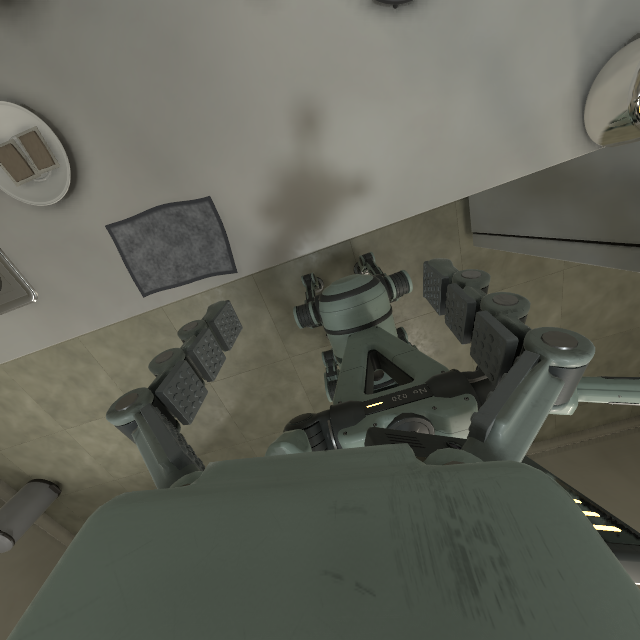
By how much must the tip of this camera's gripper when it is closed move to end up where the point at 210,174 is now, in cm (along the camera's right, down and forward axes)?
(-20.4, -25.4, 29.6)

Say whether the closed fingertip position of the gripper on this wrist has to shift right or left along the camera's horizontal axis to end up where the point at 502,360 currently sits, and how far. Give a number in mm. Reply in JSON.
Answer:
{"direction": "right", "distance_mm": 57}

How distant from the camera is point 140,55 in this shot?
380 millimetres

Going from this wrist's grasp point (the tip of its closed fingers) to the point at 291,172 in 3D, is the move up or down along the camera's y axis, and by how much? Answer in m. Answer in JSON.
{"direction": "up", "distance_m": 0.260}

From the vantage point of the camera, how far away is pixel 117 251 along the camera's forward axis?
1.605ft

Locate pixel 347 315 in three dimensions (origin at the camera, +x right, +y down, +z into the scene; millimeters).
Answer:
(93, -15, 816)

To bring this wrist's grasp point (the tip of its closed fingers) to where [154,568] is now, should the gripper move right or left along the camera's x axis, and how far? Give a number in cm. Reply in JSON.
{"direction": "left", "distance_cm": 2.7}

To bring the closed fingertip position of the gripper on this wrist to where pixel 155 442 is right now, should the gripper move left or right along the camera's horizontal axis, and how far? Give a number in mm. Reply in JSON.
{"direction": "left", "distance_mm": 52}

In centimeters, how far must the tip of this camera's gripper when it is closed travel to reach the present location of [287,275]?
128.0

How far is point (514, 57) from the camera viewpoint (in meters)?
0.398

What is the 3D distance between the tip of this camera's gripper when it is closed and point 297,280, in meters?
1.281

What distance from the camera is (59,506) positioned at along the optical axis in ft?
6.791

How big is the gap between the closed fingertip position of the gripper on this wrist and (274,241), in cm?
38.6

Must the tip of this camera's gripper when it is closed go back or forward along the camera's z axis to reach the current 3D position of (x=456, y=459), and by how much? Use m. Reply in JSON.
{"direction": "back", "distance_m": 0.098}

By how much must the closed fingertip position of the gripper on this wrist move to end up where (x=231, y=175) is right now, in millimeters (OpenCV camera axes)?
(-166, -253, 298)

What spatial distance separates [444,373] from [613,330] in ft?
6.614

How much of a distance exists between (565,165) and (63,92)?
1223 mm

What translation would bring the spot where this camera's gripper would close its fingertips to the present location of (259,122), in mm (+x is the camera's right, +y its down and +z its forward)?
(-108, -328, 269)

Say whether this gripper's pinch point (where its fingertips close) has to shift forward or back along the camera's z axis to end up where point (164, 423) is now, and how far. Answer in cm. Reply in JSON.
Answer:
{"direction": "back", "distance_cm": 7.0}

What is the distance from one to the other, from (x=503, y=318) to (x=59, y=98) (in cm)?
68.5
